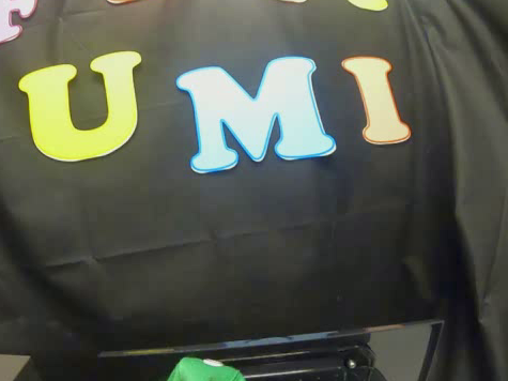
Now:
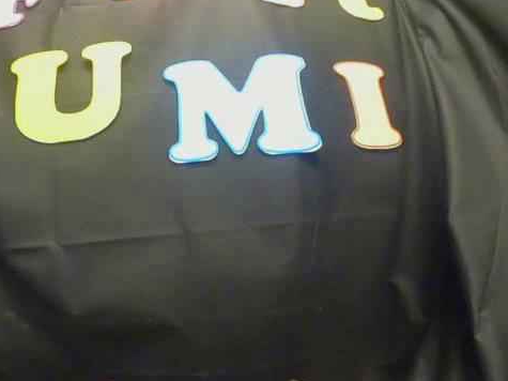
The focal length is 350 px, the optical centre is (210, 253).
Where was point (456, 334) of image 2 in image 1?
[463, 316]
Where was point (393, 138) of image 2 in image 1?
[401, 132]
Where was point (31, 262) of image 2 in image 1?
[69, 277]
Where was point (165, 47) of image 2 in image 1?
[173, 54]
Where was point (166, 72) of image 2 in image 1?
[179, 81]
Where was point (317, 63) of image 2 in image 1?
[326, 62]
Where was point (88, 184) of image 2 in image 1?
[116, 199]
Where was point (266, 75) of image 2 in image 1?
[279, 80]
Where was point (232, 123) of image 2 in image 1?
[249, 131]
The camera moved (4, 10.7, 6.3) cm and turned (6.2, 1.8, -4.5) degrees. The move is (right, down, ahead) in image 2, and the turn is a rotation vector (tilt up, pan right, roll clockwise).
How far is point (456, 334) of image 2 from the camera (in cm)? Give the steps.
Same point in image 1: (463, 316)
Lens distortion: too large to triangulate
Estimated depth ≈ 72.1 cm
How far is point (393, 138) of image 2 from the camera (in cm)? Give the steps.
Same point in image 1: (401, 132)
Lens distortion: too large to triangulate
Estimated depth ≈ 80.1 cm
